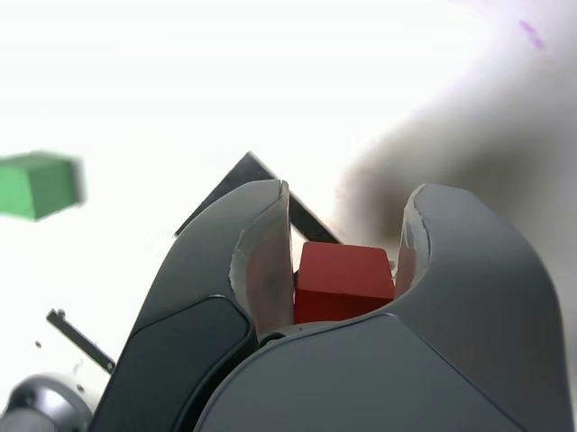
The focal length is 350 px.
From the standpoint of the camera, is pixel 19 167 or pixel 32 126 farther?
pixel 32 126

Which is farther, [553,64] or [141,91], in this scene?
[141,91]

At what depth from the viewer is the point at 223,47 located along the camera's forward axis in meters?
0.23

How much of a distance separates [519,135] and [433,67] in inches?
2.58

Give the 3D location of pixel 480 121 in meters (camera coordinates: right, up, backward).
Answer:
(0.116, 0.057, -0.209)

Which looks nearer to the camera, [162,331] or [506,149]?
[162,331]

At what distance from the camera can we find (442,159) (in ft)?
0.73

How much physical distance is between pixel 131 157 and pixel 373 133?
18.2cm

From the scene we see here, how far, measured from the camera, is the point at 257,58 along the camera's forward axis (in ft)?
0.74

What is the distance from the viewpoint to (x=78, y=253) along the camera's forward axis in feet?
1.04

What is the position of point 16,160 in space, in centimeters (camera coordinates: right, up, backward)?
(-20.6, 4.3, -26.6)

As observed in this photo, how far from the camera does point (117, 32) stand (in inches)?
9.45

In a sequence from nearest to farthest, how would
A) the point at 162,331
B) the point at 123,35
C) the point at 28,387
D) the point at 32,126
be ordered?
1. the point at 162,331
2. the point at 123,35
3. the point at 32,126
4. the point at 28,387

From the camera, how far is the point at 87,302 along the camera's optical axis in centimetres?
33.8

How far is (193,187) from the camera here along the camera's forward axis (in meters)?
0.27

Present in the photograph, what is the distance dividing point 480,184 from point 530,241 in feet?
0.17

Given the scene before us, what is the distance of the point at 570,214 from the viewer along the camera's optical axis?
21.6cm

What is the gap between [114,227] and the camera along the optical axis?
29.9cm

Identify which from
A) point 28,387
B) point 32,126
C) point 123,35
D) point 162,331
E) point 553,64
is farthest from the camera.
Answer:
point 28,387

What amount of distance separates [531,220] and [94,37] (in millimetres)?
319

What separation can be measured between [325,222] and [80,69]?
0.21 m

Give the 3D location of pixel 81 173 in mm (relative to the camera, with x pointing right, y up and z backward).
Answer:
(-168, 36, -287)

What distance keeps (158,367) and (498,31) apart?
0.23 meters
